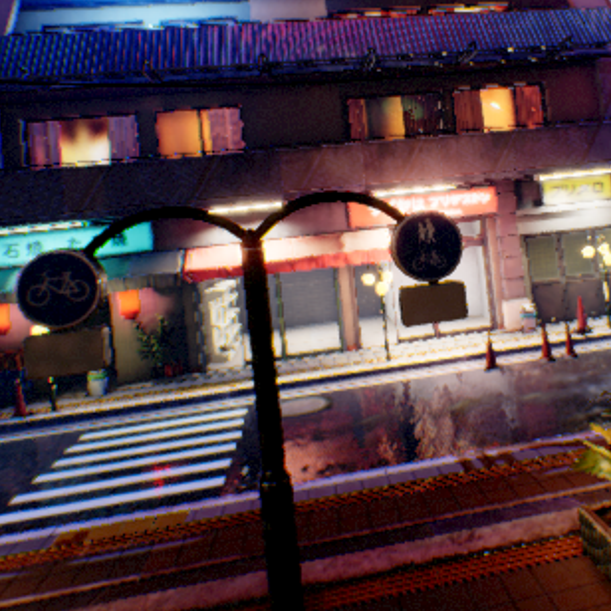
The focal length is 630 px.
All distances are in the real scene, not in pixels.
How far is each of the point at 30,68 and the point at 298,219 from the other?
7.21 meters

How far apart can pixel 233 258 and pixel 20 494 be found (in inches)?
275

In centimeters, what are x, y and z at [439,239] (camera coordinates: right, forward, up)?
(103, 476, 52)

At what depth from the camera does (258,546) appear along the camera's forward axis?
7.61 meters

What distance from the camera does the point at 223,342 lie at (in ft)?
62.6

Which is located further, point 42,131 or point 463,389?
point 42,131

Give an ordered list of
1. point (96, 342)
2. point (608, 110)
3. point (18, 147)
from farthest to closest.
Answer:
point (18, 147), point (608, 110), point (96, 342)

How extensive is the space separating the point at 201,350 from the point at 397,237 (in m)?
13.4

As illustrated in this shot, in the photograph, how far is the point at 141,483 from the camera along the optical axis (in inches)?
429

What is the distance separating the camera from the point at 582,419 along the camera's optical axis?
1020cm

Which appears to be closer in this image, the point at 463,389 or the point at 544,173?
the point at 463,389

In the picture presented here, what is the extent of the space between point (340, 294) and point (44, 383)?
7.67m

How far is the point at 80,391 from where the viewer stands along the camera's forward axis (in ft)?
58.1

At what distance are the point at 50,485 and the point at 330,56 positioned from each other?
10.8 meters

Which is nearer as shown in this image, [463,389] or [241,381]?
[463,389]

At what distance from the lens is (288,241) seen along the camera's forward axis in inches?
657

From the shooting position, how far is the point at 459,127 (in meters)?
17.0

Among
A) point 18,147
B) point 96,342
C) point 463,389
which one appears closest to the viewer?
point 96,342

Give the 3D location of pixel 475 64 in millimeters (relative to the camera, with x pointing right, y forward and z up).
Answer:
(4449, 15555, 6369)

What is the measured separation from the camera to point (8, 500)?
439 inches

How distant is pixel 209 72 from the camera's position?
50.6ft

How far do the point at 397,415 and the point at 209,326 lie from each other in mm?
8001

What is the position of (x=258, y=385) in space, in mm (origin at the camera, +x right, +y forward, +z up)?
(-297, 4900, -542)
